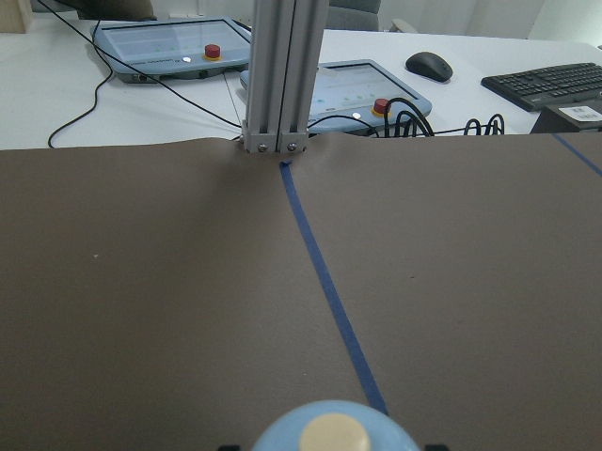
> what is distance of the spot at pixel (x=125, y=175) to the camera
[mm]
393 millimetres from the camera.
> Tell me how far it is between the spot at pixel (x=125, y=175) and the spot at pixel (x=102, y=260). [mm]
Around 104 millimetres.
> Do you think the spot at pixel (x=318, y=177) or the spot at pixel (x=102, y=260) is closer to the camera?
The spot at pixel (x=102, y=260) is in front.
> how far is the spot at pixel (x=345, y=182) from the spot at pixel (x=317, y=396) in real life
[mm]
About 223 millimetres apart.
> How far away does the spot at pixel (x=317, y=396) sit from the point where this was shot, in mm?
The depth is 263 millimetres.
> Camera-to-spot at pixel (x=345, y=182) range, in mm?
I'd say 429 millimetres.
